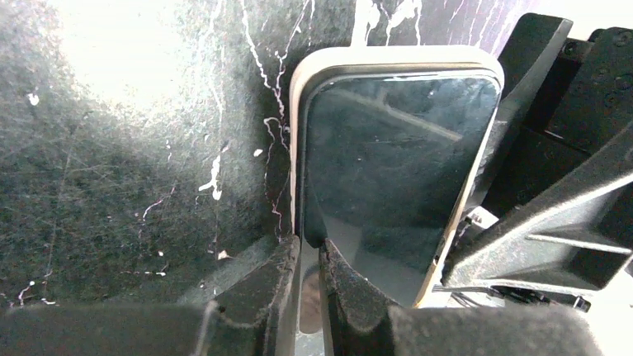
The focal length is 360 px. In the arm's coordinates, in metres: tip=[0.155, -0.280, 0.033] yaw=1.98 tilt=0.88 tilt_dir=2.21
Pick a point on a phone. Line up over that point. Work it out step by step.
Phone: pixel (394, 105)
Going straight down, the gripper lands at: (308, 244)
Gap right in the image ≈ 0.025 m
Gap up in the image ≈ 0.058 m
Image right, in the arm's axes = (cos(yaw), sin(yaw)) = (cos(1.98), sin(1.98)) = (-0.398, 0.917)
Image up, in the arm's axes = (-sin(yaw), cos(yaw)) = (-0.917, -0.398)
Move = gap right × image right + gap up × image up = 0.025 × (-0.398, 0.917) + 0.058 × (-0.917, -0.398) = (-0.063, 0.000) m
New position = tip + move = (0.155, -0.280) + (-0.063, 0.000) = (0.092, -0.280) m
Length of the move = √((-0.063)² + 0.000²) = 0.063 m
Lined up to begin with (within 0.02 m)? 0.063 ≥ 0.02, so no
